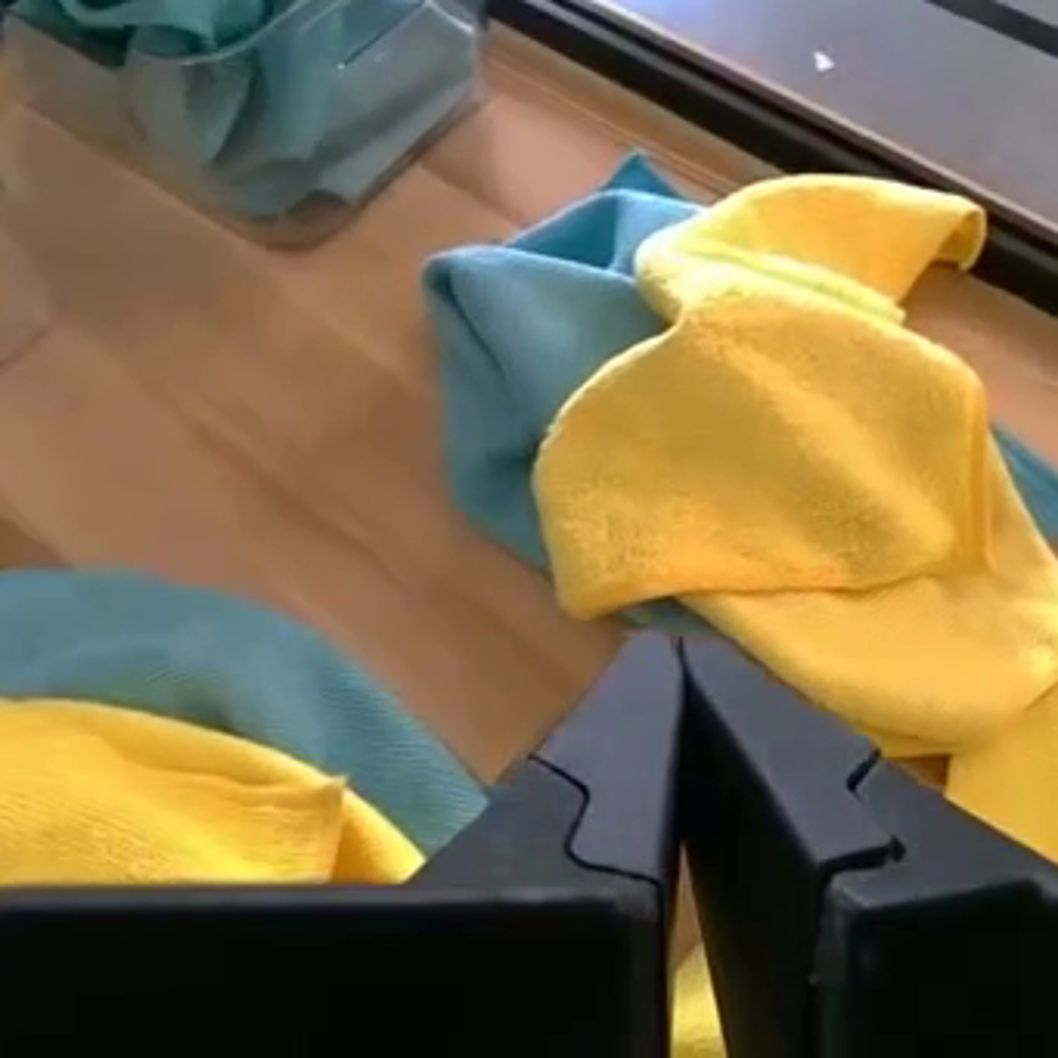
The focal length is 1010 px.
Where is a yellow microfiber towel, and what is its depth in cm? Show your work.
Location: (774, 482)
Edges: (550, 550), (984, 431)
Size in the image = √((984 − 550)² + (550 − 431)²) = 450 px
Physical size ≈ 14.1 cm
Distance from the camera = focal length × physical size ÷ size in the image = 1010 × 14.1 ÷ 450 = 31.6 cm
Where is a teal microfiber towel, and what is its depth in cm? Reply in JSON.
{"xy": [125, 640], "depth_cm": 32.2}
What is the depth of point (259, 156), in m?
0.416
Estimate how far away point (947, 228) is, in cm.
37.2
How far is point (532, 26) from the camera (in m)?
0.496
